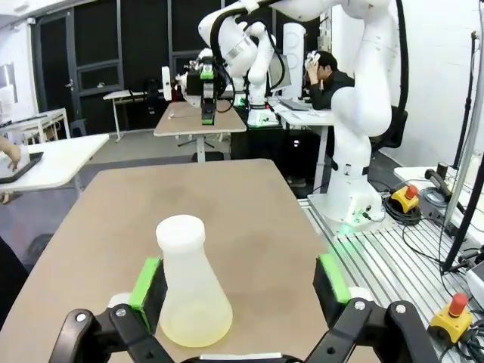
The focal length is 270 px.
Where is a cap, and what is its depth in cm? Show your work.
Position in the image: (180, 234)
Opposite edges: (156, 238), (204, 230)
Size in pixels = √((204 - 156)² + (238 - 230)²) = 49 px
True size ≈ 5.0 cm
Depth = focal length · true size / size in pixels = 270 · 5.0 / 49 = 27.6 cm
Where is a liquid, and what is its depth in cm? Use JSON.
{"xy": [197, 323], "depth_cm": 30.6}
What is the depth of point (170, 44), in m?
3.85
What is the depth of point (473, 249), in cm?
60.3
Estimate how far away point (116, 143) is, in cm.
378.6
